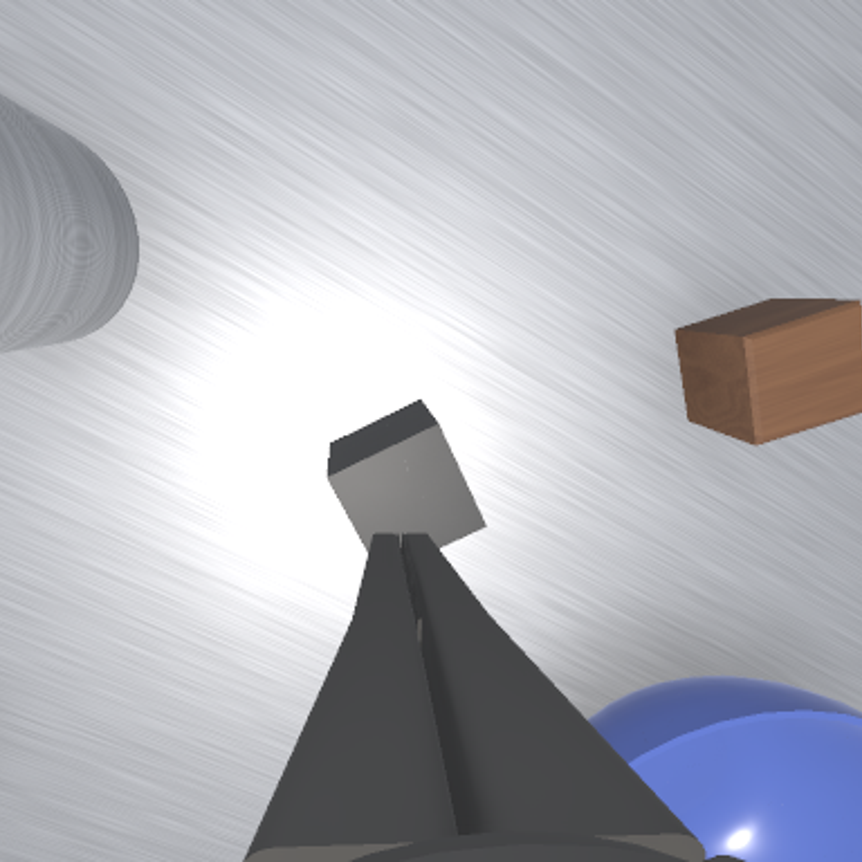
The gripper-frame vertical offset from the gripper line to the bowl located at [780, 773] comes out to 6.1 inches down.
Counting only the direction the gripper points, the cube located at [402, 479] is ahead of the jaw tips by 1.7 inches.
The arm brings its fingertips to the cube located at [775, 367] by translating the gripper 4.8 inches right, 1.5 inches up and 1.9 inches forward.
